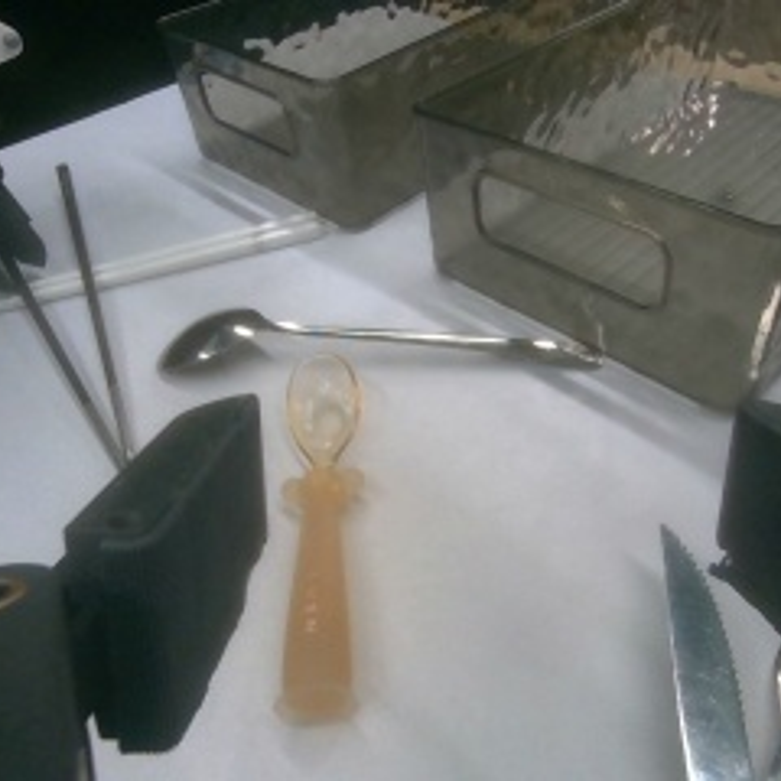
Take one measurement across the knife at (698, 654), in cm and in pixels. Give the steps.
Physical span ≈ 1.3 cm
Edges: (675, 658), (727, 650)
Span in pixels = sqrt((727 - 675)^2 + (658 - 650)^2) = 53 px
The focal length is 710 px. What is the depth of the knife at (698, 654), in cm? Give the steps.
Depth = focal length * physical span / span in pixels = 710 * 1.3 / 53 = 17.4 cm
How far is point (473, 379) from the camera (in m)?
0.273
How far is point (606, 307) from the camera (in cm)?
25.6
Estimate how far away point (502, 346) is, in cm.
28.1
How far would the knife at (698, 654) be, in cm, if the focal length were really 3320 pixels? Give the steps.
Depth = focal length * physical span / span in pixels = 3320 * 1.3 / 53 = 81.4 cm
